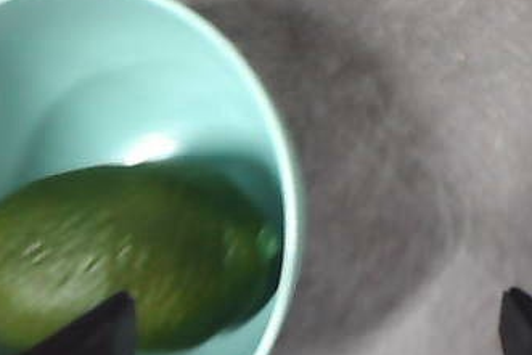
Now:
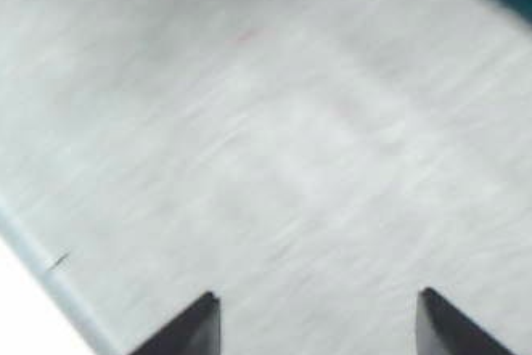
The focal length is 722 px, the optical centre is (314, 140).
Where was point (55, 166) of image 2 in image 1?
out of view
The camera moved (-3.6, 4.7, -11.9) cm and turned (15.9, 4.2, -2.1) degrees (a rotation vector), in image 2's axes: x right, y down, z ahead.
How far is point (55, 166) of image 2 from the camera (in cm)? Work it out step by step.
In image 1: out of view, so can't triangulate
Estimated depth ≈ 35.6 cm
